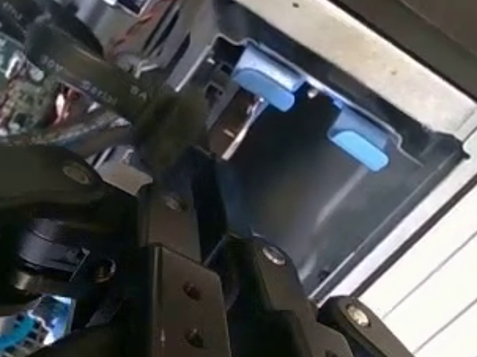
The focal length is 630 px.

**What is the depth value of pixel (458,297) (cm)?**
39.9

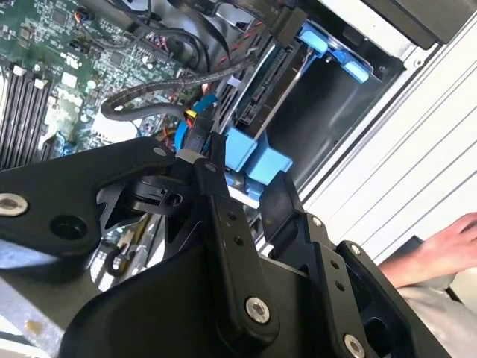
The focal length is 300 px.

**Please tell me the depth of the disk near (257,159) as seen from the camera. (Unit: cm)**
20.7

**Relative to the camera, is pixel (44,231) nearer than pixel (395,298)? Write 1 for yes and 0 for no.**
1

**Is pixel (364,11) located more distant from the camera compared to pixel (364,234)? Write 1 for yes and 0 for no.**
0

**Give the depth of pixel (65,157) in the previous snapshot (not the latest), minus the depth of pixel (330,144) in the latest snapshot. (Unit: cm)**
-8.9

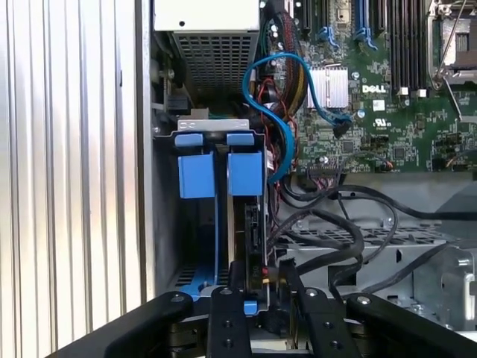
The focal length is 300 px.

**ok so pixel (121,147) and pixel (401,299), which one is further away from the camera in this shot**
pixel (121,147)

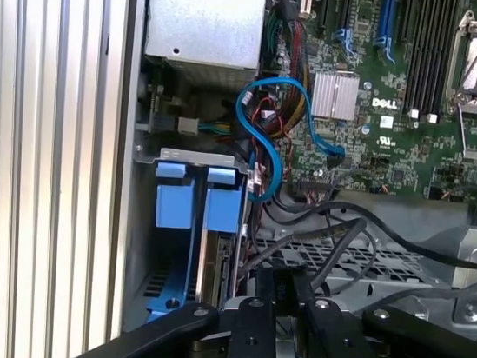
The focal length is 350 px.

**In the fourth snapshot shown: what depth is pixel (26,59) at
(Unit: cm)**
33.3

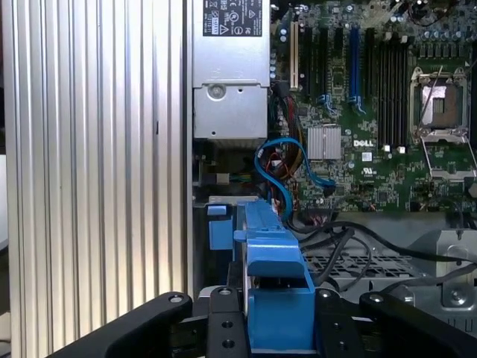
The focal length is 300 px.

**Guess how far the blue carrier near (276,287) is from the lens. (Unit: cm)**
10.8

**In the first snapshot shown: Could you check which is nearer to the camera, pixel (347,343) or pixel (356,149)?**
pixel (347,343)

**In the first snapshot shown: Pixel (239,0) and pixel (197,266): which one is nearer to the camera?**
pixel (197,266)

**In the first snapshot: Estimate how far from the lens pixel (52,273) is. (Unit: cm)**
11.2

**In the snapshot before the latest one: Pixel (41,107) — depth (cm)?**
34.0

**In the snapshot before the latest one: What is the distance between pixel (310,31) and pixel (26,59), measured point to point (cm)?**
27.4

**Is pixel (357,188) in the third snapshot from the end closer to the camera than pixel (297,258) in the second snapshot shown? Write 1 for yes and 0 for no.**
0

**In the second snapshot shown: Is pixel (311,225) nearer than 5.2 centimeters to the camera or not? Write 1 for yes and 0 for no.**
0

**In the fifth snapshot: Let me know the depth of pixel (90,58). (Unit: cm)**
40.5

